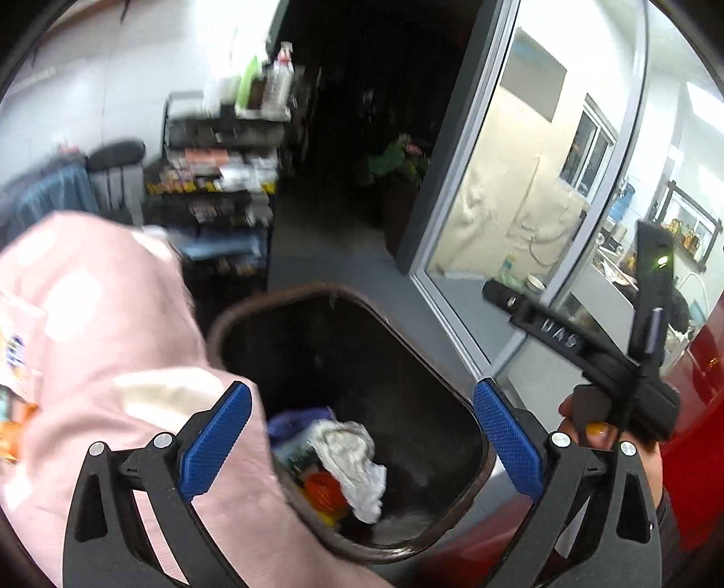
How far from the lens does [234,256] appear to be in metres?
0.65

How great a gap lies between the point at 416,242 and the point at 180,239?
1.29 metres

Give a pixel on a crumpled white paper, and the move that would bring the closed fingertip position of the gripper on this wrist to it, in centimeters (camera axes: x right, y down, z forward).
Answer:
(358, 462), offset (-0.7, 20.5, 24.2)

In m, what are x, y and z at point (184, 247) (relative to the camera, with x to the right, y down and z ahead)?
(-0.450, -0.141, 0.586)

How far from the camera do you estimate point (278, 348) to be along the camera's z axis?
361 mm

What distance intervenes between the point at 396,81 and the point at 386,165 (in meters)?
1.57

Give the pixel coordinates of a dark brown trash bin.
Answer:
(453, 385)

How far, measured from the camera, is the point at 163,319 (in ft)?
0.68

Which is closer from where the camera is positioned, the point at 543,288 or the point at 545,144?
the point at 545,144

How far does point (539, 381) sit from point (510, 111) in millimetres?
1385

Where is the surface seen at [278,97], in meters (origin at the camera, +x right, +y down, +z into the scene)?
(-0.223, -0.542, 0.556)

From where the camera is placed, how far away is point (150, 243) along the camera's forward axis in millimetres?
301

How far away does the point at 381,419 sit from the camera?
397 millimetres

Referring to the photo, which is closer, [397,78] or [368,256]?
[368,256]

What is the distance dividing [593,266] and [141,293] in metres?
1.16

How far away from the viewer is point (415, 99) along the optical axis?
224.9 cm

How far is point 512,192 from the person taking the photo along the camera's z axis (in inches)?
58.65

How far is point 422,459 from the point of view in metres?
0.34

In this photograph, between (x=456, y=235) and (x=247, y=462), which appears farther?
(x=456, y=235)
